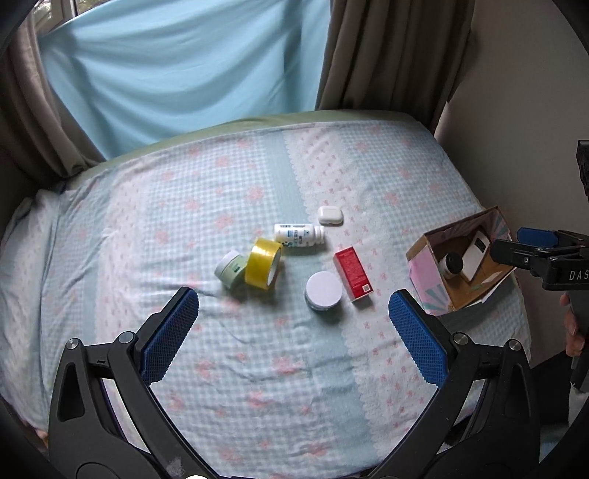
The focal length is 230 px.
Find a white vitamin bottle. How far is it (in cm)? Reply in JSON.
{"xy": [289, 235], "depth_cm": 46.6}
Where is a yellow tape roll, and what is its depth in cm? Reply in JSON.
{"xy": [264, 258], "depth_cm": 39.3}
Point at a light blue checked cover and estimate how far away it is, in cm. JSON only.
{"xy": [272, 388], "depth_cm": 34.5}
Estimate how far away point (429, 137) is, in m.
0.71
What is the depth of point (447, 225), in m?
0.41
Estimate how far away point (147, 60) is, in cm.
56.1
